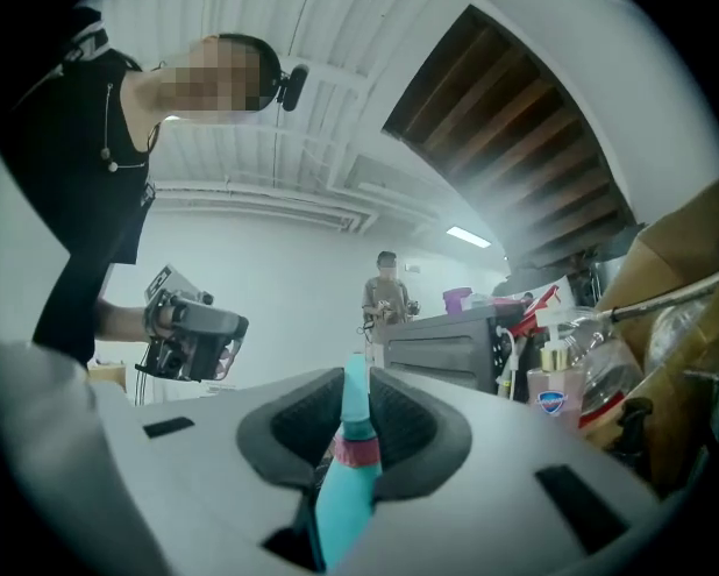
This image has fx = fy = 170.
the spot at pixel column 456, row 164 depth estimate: 4ft
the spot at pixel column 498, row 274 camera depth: 11ft
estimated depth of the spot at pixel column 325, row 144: 5ft
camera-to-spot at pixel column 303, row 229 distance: 7ft
